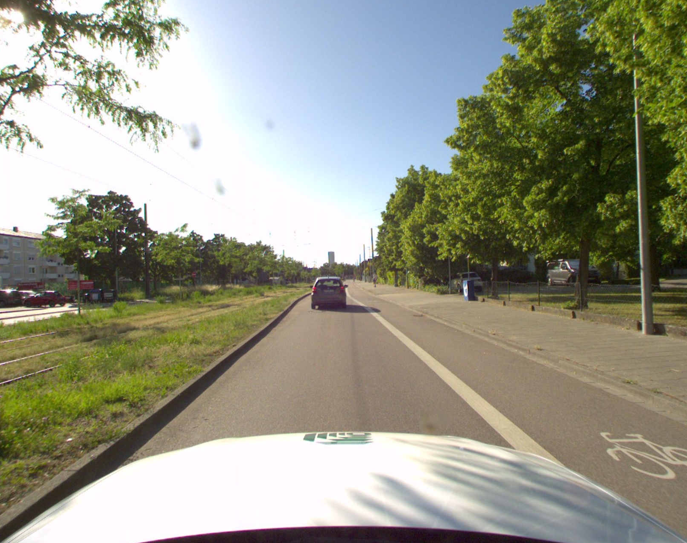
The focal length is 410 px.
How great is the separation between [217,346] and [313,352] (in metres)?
1.86

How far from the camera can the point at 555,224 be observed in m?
10.9

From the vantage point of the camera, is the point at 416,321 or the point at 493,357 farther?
the point at 416,321

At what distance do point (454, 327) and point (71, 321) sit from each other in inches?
572

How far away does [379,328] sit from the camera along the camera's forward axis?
1196cm

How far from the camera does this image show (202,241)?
74.4 metres

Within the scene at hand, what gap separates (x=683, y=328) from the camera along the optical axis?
26.1ft

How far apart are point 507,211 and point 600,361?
5.78 metres

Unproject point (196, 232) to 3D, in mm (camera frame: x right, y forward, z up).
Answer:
(-26246, 72966, 6788)

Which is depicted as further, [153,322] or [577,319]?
[153,322]

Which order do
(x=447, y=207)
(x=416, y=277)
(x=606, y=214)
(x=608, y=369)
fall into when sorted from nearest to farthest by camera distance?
(x=608, y=369), (x=606, y=214), (x=447, y=207), (x=416, y=277)

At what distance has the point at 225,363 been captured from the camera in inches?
282

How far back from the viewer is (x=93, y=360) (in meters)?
7.44

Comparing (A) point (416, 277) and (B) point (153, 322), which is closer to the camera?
(B) point (153, 322)

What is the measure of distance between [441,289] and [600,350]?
22316mm

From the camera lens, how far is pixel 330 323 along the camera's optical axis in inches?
522

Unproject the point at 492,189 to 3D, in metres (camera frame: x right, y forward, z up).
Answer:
(4.70, 13.31, 2.56)

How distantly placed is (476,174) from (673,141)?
7190mm

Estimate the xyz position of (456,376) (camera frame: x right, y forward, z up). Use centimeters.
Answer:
(167, 620, -154)

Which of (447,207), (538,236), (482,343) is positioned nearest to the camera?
(482,343)

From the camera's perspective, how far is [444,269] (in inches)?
1147

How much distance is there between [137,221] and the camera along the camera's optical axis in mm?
47369

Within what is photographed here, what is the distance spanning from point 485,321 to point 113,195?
48.2 m
